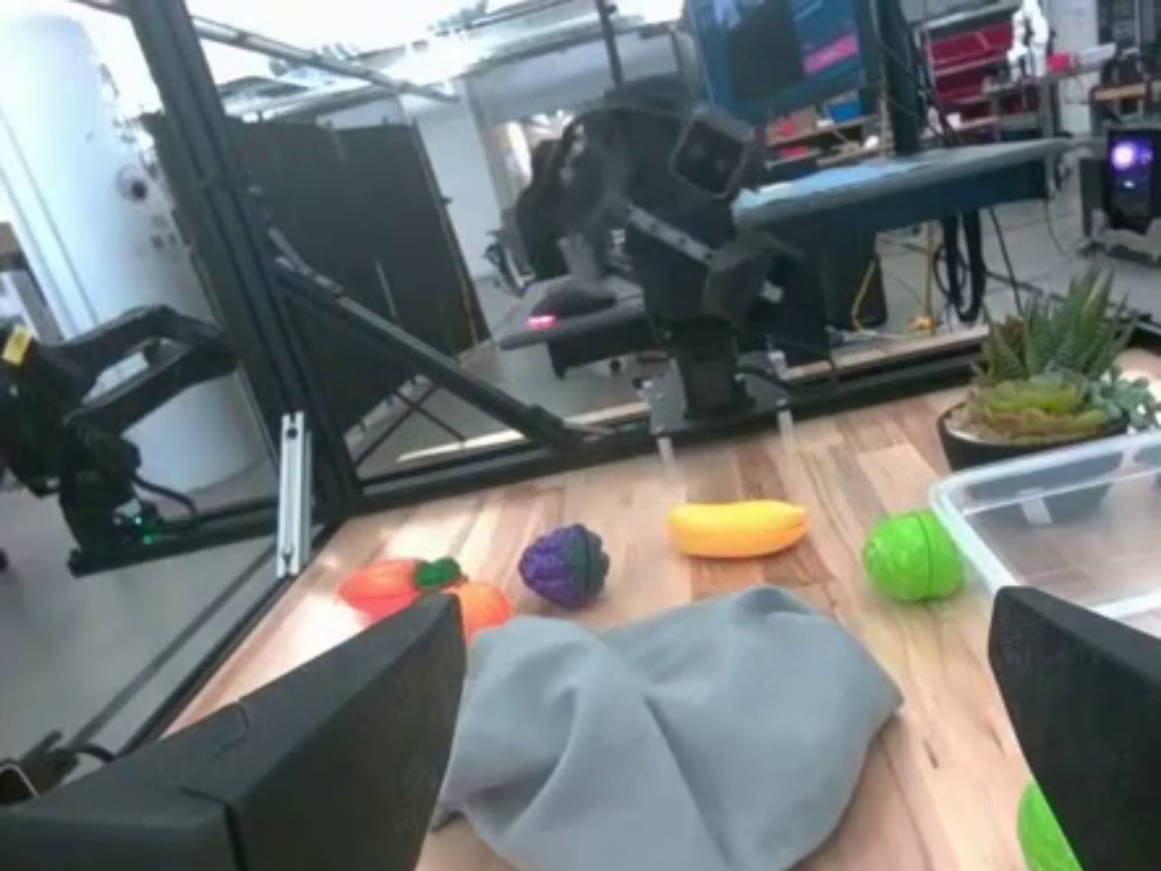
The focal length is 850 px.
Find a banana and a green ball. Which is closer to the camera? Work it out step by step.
Banana: at (717, 532), depth ~ 52.9 cm
Green ball: at (911, 558), depth ~ 42.9 cm
Depths: 42.9 < 52.9
Answer: green ball
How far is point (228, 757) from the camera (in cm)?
6.4
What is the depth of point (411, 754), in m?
0.09
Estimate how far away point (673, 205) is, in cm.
56.8
